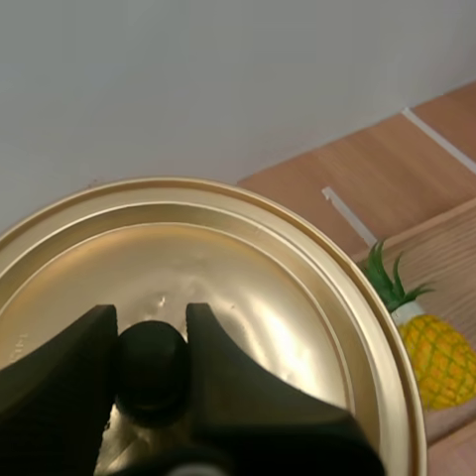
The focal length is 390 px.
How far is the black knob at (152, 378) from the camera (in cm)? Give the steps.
Real span ≈ 3.0 cm
Endpoints: (152, 321), (152, 425)
Apparent span = 425 - 321 = 104 px
Depth = focal length · real span / apparent span = 390 · 3.0 / 104 = 11.2 cm
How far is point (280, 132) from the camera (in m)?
0.418
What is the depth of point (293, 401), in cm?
6.5
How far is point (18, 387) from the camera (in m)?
0.072
